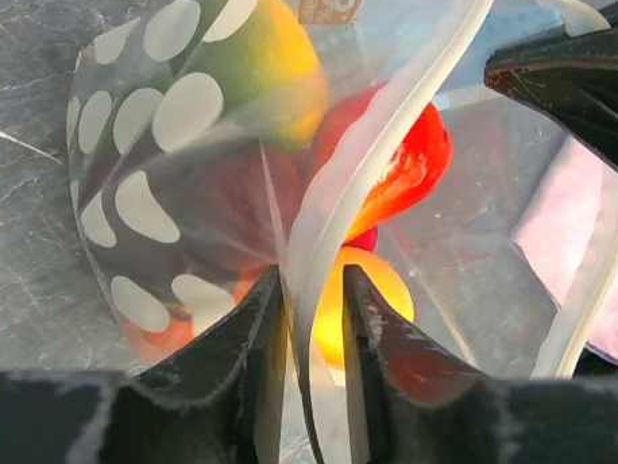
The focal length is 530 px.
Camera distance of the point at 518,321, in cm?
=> 50.4 centimeters
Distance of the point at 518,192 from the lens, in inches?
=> 19.9 inches
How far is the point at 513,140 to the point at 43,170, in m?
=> 0.407 meters
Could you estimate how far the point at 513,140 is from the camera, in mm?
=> 502 millimeters
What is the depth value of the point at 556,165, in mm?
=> 518 millimeters
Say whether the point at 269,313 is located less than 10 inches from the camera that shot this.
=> Yes
